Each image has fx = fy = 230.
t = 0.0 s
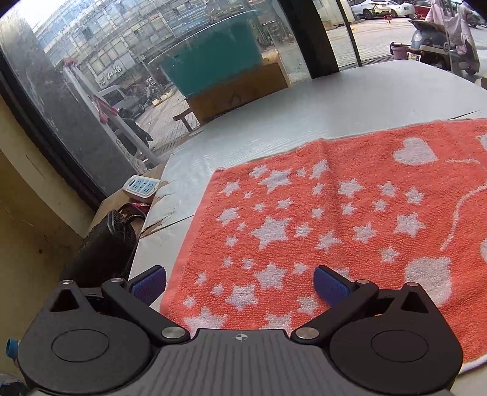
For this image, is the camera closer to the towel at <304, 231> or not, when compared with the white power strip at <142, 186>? yep
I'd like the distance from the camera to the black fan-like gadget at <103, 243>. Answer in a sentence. The camera depth at the black fan-like gadget at <103, 243> is 0.296 m.
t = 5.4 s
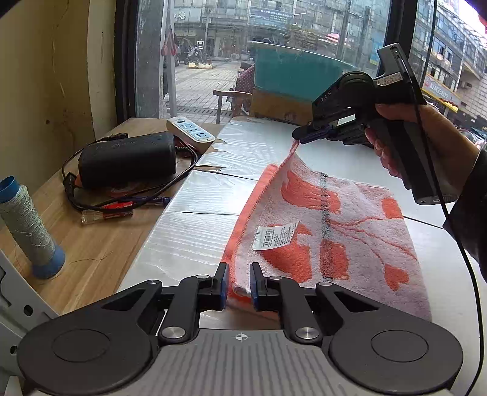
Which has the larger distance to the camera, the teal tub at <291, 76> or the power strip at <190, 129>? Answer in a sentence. Of the teal tub at <291, 76> and the power strip at <190, 129>, the one farther from the camera is the teal tub.
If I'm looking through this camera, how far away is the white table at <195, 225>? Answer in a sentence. The estimated depth of the white table at <195, 225> from the camera is 0.249 m.
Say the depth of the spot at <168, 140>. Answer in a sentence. The camera is separated from the spot at <168, 140> by 0.339 m.
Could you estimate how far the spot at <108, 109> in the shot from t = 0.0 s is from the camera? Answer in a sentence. Relative to the camera, the spot at <108, 109> in the shot from t = 0.0 s sits at a depth of 0.496 m.
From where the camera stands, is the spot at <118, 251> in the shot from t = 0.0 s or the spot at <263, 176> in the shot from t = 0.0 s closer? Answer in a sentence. Looking at the spot at <118, 251> in the shot from t = 0.0 s and the spot at <263, 176> in the shot from t = 0.0 s, what sits nearer the lens is the spot at <263, 176> in the shot from t = 0.0 s.
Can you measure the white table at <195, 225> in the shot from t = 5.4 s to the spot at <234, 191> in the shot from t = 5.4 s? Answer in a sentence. The distance of the white table at <195, 225> in the shot from t = 5.4 s from the spot at <234, 191> in the shot from t = 5.4 s is about 0.080 m.
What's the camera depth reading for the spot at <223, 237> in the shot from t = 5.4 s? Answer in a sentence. The camera's distance to the spot at <223, 237> in the shot from t = 5.4 s comes out to 0.241 m.
